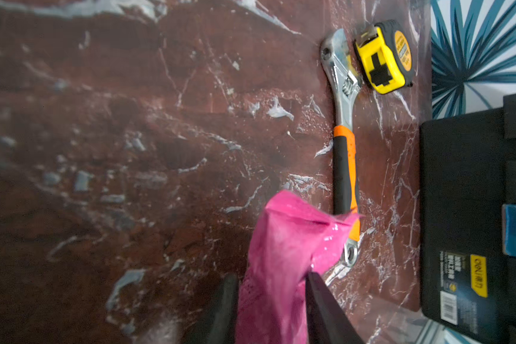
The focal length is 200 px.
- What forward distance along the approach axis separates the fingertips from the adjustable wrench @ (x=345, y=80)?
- 5.4 inches
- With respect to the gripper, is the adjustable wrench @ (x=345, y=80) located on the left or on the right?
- right
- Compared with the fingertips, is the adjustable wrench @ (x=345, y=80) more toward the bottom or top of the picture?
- top
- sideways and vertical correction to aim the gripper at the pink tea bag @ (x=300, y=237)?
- right: 0.5 inches, up: 0.9 inches
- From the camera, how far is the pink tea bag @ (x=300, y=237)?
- 3.4 inches
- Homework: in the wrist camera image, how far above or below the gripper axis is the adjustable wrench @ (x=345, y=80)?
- up: 2.8 inches
